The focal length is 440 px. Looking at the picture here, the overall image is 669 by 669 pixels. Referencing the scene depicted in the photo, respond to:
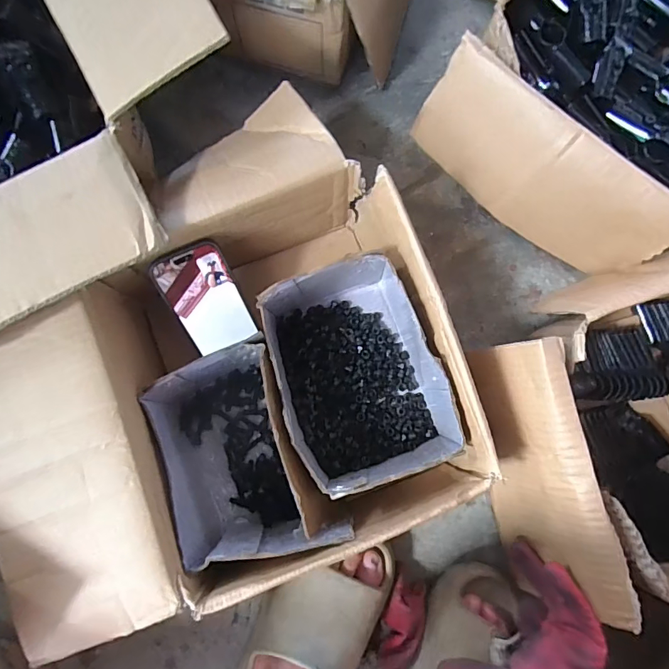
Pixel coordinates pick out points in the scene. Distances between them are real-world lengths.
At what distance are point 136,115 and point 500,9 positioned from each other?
0.395m

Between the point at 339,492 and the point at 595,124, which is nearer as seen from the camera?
the point at 339,492

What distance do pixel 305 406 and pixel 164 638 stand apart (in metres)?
0.302

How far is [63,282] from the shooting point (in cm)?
36.0

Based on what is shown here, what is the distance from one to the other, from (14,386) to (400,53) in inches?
23.27

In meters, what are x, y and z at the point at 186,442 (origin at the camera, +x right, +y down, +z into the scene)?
(-0.161, 0.118, 0.481)

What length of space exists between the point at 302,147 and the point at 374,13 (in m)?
0.215

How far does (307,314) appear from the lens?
1.690 feet

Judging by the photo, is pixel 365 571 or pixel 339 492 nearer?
pixel 339 492

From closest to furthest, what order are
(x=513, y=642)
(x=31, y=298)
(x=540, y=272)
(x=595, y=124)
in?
(x=31, y=298) → (x=513, y=642) → (x=595, y=124) → (x=540, y=272)

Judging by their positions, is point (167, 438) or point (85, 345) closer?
point (85, 345)

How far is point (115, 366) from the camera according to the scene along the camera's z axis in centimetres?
39.6

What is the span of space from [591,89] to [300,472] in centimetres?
49.5

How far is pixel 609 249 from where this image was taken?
504 mm

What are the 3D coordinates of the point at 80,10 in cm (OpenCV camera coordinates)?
(-24.7, -31.5, 42.8)

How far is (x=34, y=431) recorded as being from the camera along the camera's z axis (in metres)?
0.379

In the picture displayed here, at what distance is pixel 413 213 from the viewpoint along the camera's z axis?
1.806 ft

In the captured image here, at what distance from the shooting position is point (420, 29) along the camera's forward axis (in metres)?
0.588

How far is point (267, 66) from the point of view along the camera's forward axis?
21.95 inches

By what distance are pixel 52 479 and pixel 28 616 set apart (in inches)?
4.30

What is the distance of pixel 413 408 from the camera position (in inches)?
19.75

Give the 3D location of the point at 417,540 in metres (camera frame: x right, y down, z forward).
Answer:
(0.095, 0.236, 0.505)

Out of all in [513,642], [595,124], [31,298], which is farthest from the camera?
[595,124]
